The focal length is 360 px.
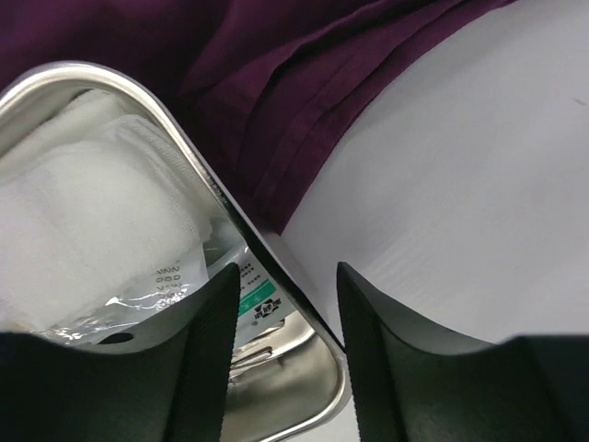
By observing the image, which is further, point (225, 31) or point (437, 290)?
point (437, 290)

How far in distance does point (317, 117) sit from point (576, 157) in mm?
118

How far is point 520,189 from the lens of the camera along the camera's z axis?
16.3cm

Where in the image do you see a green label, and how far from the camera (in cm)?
(249,298), 15.5 cm

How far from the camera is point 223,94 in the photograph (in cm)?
14.0

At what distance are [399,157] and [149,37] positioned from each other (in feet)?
0.37

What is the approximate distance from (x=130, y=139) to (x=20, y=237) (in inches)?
1.92

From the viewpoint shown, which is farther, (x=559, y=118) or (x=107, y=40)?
(x=559, y=118)

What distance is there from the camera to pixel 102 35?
5.03 inches

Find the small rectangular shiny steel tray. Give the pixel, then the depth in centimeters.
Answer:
(213, 184), 10.2 centimeters

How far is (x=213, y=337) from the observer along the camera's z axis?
98mm

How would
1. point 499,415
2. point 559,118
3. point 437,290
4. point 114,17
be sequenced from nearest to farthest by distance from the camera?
point 499,415 → point 114,17 → point 559,118 → point 437,290

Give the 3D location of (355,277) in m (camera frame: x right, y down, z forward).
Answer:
(0.022, 0.020, 0.122)

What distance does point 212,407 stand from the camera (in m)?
0.10

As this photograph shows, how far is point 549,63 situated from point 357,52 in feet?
0.26

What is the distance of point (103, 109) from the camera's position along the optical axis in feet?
0.34

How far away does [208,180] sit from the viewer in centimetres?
10.1

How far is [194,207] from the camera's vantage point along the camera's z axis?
0.387 ft

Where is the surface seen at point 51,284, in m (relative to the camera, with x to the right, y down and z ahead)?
(-0.079, 0.022, 0.117)
